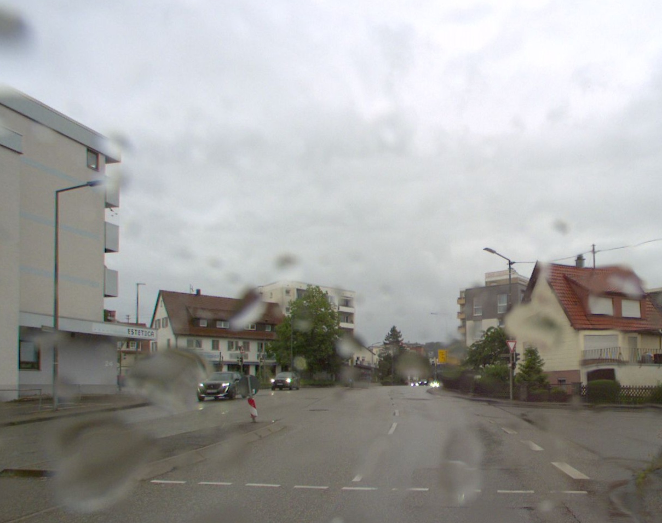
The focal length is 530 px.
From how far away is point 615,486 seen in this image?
20.1 ft

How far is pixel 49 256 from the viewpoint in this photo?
33527 mm

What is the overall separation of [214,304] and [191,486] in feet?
254

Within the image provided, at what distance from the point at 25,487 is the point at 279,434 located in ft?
20.5

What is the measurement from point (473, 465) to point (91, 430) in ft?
38.9

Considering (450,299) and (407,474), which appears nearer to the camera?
(407,474)

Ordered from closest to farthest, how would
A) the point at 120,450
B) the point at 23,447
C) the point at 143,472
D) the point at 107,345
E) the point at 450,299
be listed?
1. the point at 143,472
2. the point at 120,450
3. the point at 23,447
4. the point at 107,345
5. the point at 450,299

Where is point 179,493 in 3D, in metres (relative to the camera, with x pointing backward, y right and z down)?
(-7.11, -1.91, 2.95)

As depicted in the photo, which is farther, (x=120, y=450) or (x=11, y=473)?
(x=120, y=450)

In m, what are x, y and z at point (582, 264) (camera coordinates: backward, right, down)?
(-35.08, 17.52, -0.22)

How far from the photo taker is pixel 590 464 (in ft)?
25.7

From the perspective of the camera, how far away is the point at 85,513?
6316 mm

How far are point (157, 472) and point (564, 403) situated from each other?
2173 centimetres

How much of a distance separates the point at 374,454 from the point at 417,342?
52.7 m

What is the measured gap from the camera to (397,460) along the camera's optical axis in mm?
8976

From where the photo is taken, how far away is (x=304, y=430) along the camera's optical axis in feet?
46.8

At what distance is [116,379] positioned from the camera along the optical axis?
118 ft

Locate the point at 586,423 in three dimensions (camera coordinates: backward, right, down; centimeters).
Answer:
(-1433, 765, 465)

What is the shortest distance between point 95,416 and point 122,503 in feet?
51.4

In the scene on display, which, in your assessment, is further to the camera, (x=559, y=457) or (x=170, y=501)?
(x=559, y=457)

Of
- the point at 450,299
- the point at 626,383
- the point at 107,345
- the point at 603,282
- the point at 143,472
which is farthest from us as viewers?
the point at 450,299

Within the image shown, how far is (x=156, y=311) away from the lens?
8169 centimetres

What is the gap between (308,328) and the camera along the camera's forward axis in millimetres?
73565
